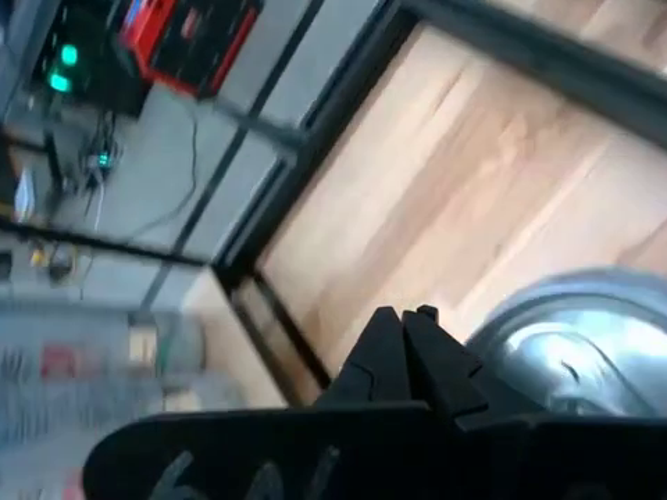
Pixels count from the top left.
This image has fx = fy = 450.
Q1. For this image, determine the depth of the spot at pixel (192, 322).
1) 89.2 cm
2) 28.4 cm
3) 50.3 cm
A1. 2

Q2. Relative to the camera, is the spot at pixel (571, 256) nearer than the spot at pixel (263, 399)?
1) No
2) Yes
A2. 2

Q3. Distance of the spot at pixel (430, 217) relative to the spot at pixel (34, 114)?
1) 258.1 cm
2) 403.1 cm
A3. 1

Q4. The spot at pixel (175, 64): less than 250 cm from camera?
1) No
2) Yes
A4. 2

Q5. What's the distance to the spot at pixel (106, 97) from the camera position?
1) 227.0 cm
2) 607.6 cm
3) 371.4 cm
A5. 1

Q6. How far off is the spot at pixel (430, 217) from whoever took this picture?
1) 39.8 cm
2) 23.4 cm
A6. 2

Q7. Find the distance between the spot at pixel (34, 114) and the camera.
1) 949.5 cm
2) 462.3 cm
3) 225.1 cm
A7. 3

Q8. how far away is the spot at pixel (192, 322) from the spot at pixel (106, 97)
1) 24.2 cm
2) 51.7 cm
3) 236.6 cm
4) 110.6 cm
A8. 3

